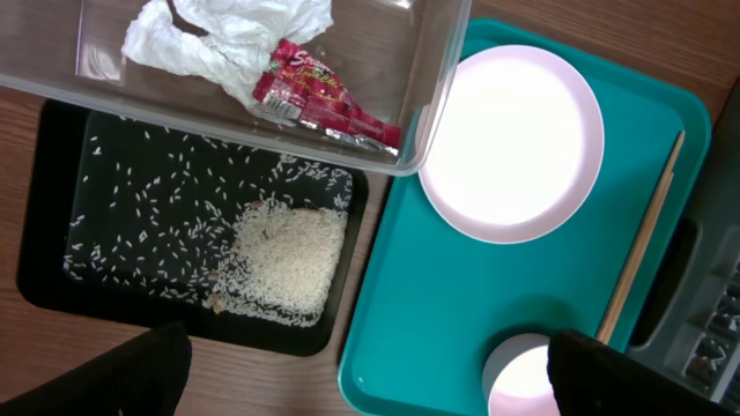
### Does the end effector need a leftward or rightward shift to align with the white plate at (510,171)? Use a full sentence.
Measured against the claw, the white plate at (510,171) lies right.

### Q: lateral offset of the black tray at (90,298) from the end effector's fingertips. Use a full sentence.
The lateral shift required before the jaws line up with the black tray is 26.5cm left.

### my fingertips and the red wrapper: how far apart? Use a full sentence.
The red wrapper is located 27.2cm from the end effector's fingertips.

